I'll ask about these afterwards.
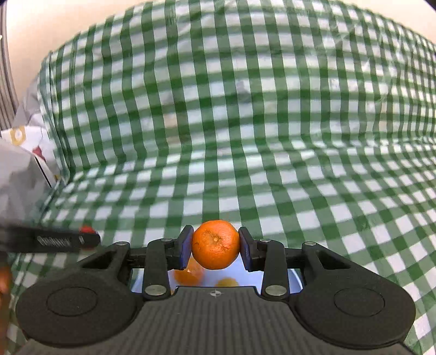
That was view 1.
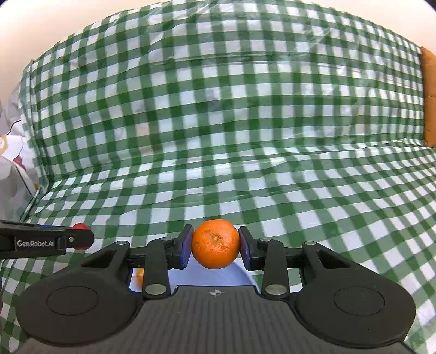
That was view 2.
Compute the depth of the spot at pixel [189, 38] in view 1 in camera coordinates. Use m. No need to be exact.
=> 0.39
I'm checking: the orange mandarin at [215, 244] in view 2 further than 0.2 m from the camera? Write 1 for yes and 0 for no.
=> 0
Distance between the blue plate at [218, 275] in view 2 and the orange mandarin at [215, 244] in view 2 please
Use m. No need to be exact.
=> 0.15
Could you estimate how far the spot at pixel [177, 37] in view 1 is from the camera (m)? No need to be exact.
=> 0.39
